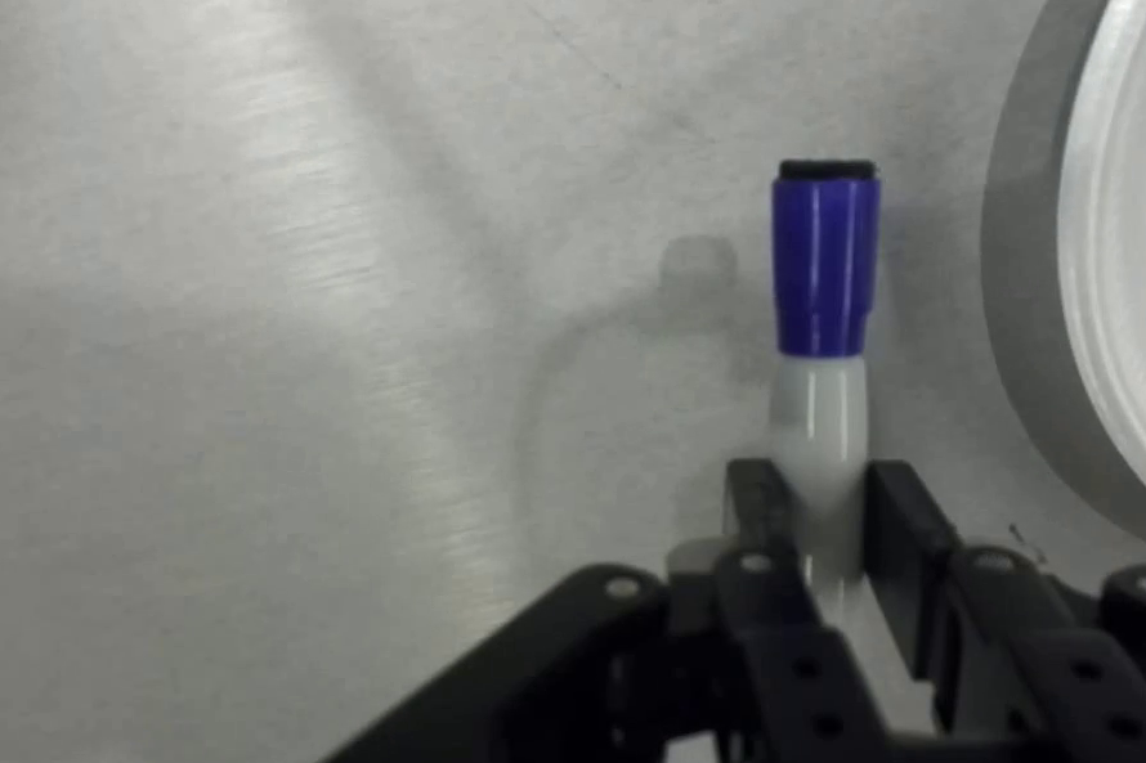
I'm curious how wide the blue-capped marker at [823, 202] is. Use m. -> approx. 0.016 m
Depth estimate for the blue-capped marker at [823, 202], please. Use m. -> approx. 0.157 m
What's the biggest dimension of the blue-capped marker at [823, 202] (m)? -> approx. 0.082 m
